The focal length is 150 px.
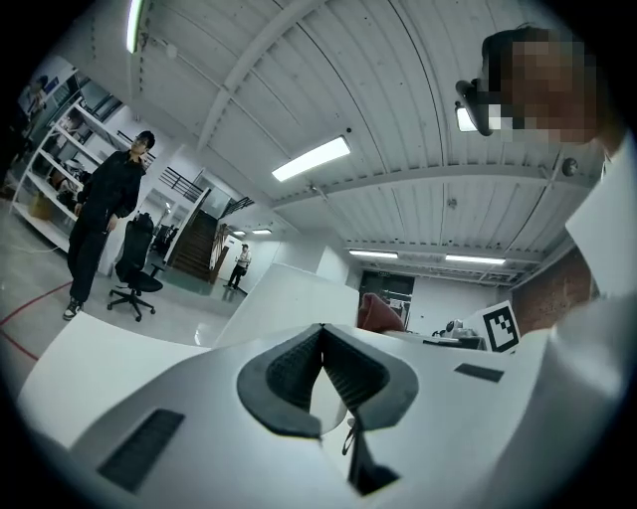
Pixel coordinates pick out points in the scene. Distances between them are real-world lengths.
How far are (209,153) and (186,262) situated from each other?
10.783ft

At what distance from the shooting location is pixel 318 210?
3.30 meters

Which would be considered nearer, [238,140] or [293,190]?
[238,140]

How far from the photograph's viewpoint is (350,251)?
12.212 feet

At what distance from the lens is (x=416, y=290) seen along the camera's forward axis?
403.1 cm

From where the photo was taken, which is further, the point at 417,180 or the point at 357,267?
the point at 357,267

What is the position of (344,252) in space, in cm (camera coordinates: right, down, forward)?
(71.8, 2.7, 430.2)

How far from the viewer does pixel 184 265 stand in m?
3.62

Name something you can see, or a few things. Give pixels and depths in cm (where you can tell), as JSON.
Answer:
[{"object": "cloth", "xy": [383, 311]}, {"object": "shade", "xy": [289, 308], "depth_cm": 15.1}]

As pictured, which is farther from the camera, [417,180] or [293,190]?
[293,190]

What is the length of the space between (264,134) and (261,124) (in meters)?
0.23

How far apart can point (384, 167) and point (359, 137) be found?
20.74 inches

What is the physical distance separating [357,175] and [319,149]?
871 millimetres

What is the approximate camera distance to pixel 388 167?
5.751 feet

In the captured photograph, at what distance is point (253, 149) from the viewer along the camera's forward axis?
2146 mm

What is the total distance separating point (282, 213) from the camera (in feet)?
12.78

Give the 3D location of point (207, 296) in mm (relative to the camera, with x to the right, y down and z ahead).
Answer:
(-2670, 1089, 2990)

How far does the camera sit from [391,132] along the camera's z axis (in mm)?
1321
